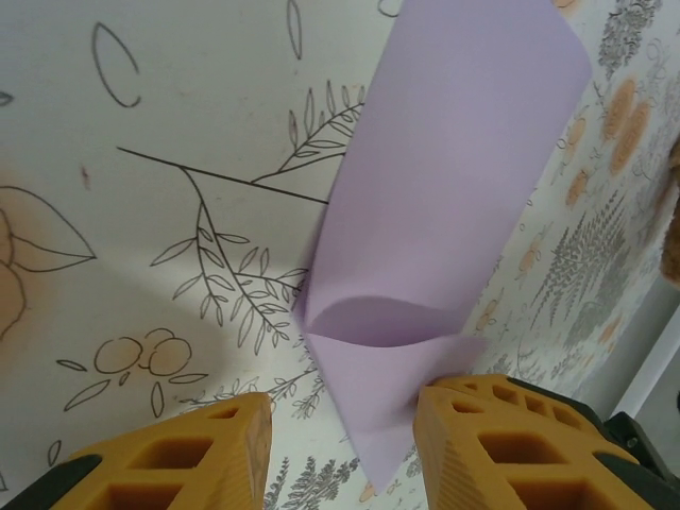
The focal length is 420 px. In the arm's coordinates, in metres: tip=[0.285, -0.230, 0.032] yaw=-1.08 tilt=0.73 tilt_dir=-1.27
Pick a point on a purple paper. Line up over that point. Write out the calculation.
Purple paper: pixel (480, 80)
Where the gripper would land: (282, 353)
Gap right in the picture ≈ 0.071 m
Gap up in the picture ≈ 0.057 m
Picture right, in the arm's axes = (cos(yaw), sin(yaw)) = (cos(-1.08), sin(-1.08)) = (0.471, -0.882)
Picture up, in the arm's axes = (-sin(yaw), cos(yaw)) = (0.882, 0.471)
Move = gap right * picture right + gap up * picture up = 0.071 * (0.471, -0.882) + 0.057 * (0.882, 0.471) = (0.084, -0.036) m
Goal = tip + move = (0.285, -0.230) + (0.084, -0.036) = (0.369, -0.266) m
Length of the move = sqrt(0.084^2 + (-0.036)^2) = 0.091 m
Lined up before the move (within 0.02 m)? 0.091 >= 0.02, so no
